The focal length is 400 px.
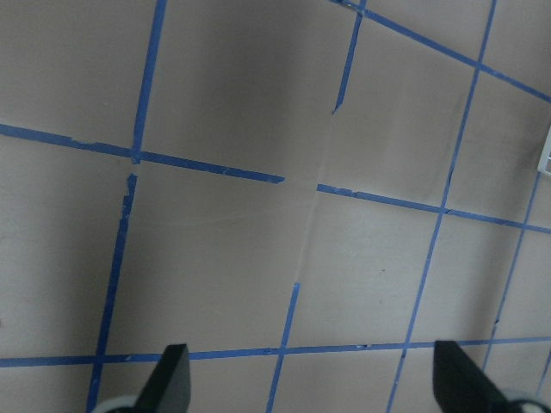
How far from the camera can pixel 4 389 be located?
417 mm

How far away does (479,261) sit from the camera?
0.727 meters

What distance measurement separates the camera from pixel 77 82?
0.396 m

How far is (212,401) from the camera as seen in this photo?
0.532 m

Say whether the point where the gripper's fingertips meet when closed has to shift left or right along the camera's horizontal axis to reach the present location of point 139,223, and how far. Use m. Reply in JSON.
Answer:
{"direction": "left", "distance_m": 0.168}

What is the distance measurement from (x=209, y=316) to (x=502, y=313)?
608 millimetres

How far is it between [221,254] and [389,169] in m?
0.279

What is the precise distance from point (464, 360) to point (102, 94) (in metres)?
0.403

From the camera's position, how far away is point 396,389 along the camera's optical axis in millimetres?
693

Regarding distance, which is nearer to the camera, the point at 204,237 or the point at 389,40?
the point at 204,237

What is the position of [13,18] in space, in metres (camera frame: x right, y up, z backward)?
(-0.243, 0.174, -0.364)

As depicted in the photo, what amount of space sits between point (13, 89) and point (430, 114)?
0.535 m

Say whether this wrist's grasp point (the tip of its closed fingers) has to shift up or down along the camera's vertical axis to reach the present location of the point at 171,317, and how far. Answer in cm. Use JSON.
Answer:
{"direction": "down", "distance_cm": 7.6}

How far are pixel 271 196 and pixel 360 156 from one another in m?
0.146

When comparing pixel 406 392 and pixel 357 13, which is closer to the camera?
pixel 357 13

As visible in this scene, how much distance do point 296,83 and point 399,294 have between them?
0.378 meters

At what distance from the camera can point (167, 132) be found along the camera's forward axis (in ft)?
1.454

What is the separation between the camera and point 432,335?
0.708m

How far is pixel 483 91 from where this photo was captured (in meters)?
0.650

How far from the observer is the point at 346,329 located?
614 mm

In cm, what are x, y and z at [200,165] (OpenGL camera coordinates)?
(-9.1, 5.0, -46.6)

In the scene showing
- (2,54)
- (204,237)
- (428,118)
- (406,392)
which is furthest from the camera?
(406,392)

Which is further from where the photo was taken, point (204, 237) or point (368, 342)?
point (368, 342)

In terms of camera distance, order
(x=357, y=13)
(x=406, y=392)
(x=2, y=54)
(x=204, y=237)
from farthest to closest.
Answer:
(x=406, y=392), (x=357, y=13), (x=204, y=237), (x=2, y=54)

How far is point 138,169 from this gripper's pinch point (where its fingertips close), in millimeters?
337

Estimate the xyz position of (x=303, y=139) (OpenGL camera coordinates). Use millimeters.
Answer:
(33, 89, -520)

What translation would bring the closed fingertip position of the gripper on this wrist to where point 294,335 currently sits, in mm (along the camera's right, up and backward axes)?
(11, -125, -412)
